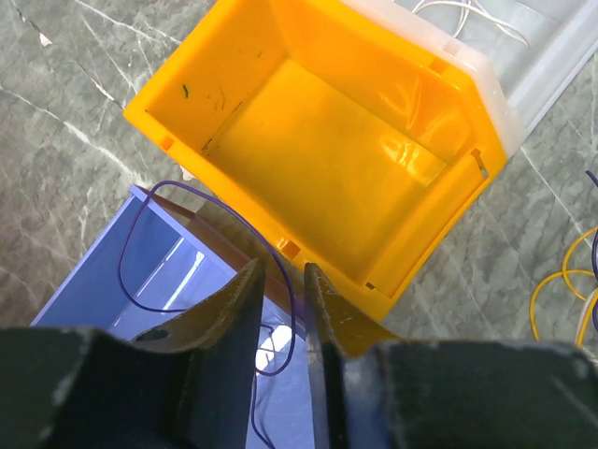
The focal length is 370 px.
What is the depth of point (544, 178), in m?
0.231
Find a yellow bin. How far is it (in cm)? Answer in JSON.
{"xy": [346, 139], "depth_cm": 25.6}
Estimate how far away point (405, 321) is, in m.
0.232
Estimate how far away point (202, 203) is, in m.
0.270
